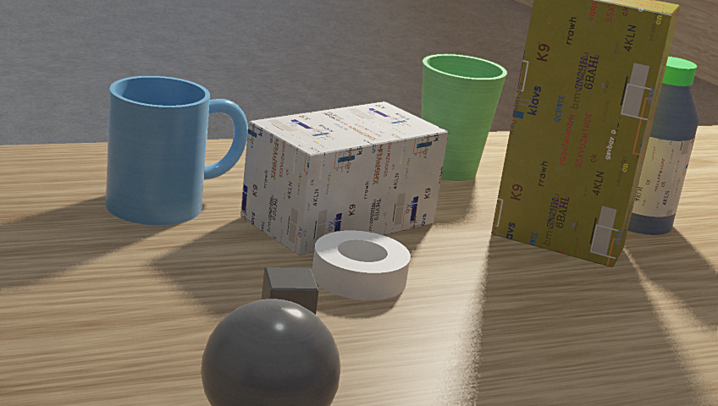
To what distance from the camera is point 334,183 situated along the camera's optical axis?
2.398 ft

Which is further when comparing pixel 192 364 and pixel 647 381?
pixel 647 381

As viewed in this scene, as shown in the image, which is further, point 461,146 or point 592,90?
point 461,146

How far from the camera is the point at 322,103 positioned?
3.093 m

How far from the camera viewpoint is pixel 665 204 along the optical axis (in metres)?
0.833

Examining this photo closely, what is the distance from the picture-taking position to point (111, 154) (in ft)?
2.450

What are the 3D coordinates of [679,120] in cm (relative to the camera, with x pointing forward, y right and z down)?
(80.8, 23.0, -5.9)

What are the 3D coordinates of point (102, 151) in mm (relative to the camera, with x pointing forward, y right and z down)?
(862, -197, -39)

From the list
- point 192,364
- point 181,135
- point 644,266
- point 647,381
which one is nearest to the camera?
point 192,364

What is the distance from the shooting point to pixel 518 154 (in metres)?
0.778

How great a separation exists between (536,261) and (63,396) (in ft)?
1.143

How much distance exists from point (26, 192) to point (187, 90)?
0.431ft

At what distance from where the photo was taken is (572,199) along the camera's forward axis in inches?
30.44

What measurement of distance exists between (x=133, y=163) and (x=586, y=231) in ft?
1.019

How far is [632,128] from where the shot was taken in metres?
0.741

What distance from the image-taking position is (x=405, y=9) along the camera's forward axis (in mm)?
4284

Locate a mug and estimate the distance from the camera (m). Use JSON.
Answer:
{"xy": [163, 148], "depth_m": 0.731}

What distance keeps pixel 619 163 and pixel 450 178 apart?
17.5cm
